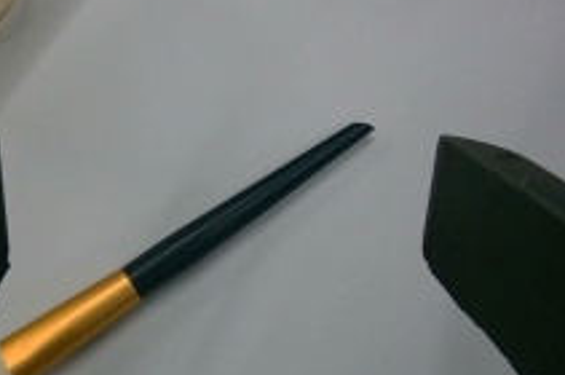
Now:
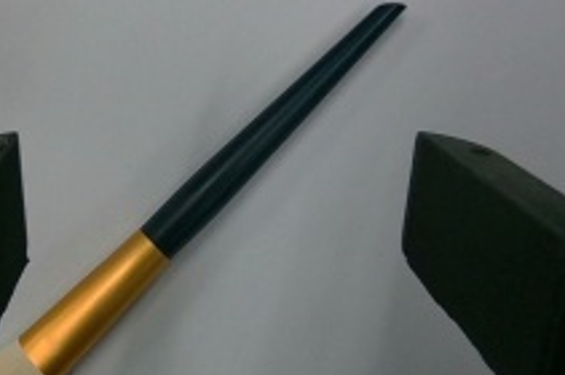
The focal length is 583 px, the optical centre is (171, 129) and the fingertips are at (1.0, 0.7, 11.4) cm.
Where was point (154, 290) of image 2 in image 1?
[126, 322]
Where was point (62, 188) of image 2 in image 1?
[62, 228]
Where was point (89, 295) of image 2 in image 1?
[64, 316]
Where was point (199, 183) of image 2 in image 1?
[179, 238]
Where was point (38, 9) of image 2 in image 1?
[79, 84]
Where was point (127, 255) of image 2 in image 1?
[103, 288]
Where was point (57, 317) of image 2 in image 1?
[35, 329]
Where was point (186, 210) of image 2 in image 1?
[164, 257]
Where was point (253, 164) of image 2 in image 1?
[227, 231]
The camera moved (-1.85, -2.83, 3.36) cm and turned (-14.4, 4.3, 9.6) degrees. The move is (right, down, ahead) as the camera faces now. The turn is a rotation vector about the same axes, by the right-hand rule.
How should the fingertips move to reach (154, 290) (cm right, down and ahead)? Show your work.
Match in image 1: (126, 322)
Lens distortion: small
With the camera's turn undone = (126, 322) rotated by (14.4, -4.3, -9.6) degrees = (105, 178)
Shift in y = 178 - 290 = -112 px
Pixels from centre = 178 - 129 = 49 px
Depth = (focal length · move down - pixels from centre · move ahead) / shift = (583 · (-2.83) - 49 · 3.36) / (-112) = (-1649.89 - 164.64) / (-112) = -1814.53 / (-112) = 16.2 cm
Right of the camera = (x - centre x) · depth / focal length = (154 - 171) · 16.2 / 583 = -0.5 cm
Down from the camera = (y - centre y) · depth / focal length = (290 - 129) · 16.2 / 583 = 4.5 cm
From the fingertips = (right, down, depth) - fingertips = (-0.5, 4.5, 16.2) - (1.0, 0.7, 11.4) = (-1.5, 3.8, 4.8) cm
Would the fingertips close on that exact spot? no
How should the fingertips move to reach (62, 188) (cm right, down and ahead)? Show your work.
Match in image 1: (62, 228)
Lens distortion: small
With the camera's turn undone = (62, 228) rotated by (14.4, -4.3, -9.6) degrees = (24, 102)
Shift in y = 102 - 188 = -86 px
Pixels from centre = 102 - 129 = -27 px
Depth = (focal length · move down - pixels from centre · move ahead) / shift = (583 · (-2.83) - (-27) · 3.36) / (-86) = (-1649.89 - (-90.72)) / (-86) = -1559.17 / (-86) = 18.1 cm
Right of the camera = (x - centre x) · depth / focal length = (62 - 171) · 18.1 / 583 = -3.4 cm
Down from the camera = (y - centre y) · depth / focal length = (188 - 129) · 18.1 / 583 = 1.8 cm
From the fingertips = (right, down, depth) - fingertips = (-3.4, 1.8, 18.1) - (1.0, 0.7, 11.4) = (-4.4, 1.1, 6.7) cm
Would the fingertips close on that exact spot? no
